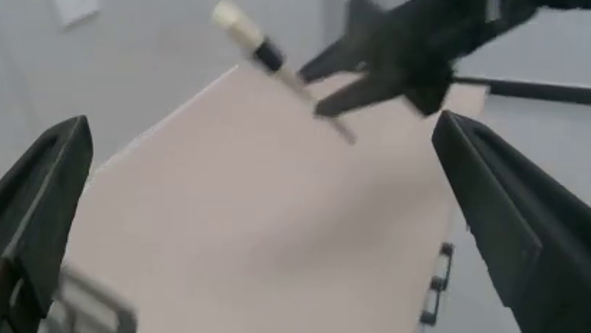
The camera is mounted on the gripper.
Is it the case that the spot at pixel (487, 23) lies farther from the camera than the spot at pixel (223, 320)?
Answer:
no
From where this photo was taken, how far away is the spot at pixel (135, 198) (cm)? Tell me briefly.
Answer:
Maybe 76 cm.
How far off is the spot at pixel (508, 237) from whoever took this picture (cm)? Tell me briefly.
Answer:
Roughly 10 cm from the viewpoint.
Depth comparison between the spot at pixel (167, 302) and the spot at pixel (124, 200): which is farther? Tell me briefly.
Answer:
The farther one is the spot at pixel (124, 200).
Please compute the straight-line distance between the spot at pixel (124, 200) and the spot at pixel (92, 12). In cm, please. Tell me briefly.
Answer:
Somewhere around 32 cm.
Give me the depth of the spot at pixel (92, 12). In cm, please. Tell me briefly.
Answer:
About 74 cm from the camera.
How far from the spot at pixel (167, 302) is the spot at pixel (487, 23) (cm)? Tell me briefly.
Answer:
It's about 46 cm.
